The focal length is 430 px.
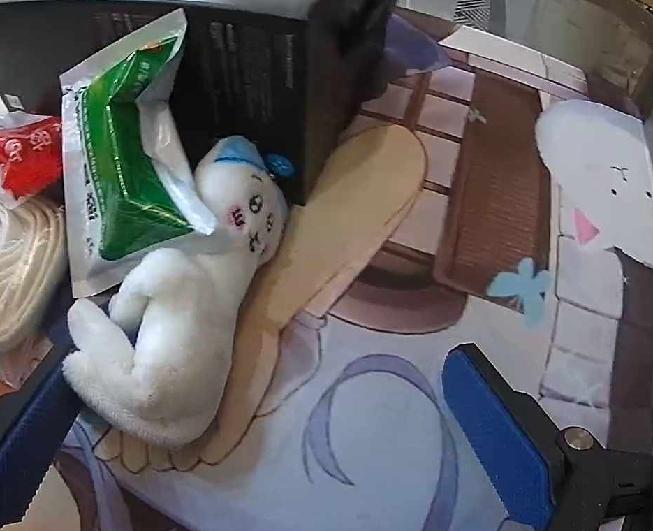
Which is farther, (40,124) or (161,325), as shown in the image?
(40,124)

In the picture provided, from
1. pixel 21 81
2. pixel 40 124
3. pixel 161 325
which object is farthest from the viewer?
pixel 21 81

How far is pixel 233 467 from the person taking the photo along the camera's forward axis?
0.108 metres

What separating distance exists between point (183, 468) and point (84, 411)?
36mm

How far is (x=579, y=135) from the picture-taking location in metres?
0.187

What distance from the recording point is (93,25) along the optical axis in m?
0.109

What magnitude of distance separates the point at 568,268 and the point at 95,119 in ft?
0.559

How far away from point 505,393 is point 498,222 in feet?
0.279

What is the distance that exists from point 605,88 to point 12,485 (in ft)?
1.066

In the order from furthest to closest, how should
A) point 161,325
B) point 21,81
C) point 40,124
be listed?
1. point 21,81
2. point 40,124
3. point 161,325

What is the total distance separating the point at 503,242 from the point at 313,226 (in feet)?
0.233

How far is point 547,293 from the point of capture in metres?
0.141

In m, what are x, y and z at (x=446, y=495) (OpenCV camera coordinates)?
(0.036, 0.065, 0.107)

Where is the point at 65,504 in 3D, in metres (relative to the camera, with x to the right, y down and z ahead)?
(-0.072, 0.073, 0.094)

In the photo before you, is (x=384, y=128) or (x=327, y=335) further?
(x=384, y=128)

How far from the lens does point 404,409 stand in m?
0.120

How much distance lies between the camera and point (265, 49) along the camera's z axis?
0.332 ft

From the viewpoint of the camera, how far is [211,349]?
0.103m

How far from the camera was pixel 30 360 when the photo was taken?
114 millimetres

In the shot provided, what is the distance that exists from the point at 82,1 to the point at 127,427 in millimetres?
129

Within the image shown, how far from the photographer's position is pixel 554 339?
0.132 m

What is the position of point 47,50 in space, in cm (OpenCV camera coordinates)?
(-10.6, -8.2, 12.4)

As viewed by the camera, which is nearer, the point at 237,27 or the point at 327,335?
the point at 237,27
